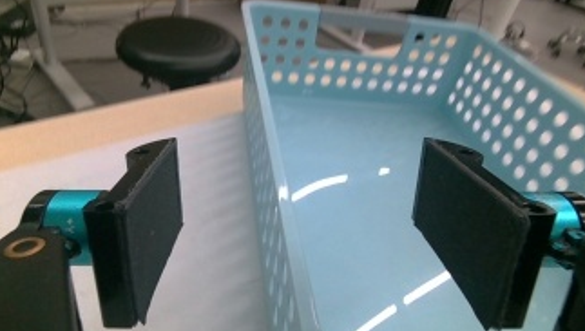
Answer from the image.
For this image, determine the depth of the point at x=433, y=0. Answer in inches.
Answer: 52.4
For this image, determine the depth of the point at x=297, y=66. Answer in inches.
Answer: 13.9
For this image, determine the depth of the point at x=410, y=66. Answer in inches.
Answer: 14.9
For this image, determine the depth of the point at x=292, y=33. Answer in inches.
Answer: 13.1
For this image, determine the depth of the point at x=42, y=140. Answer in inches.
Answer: 11.1
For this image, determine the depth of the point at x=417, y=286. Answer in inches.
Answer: 9.0
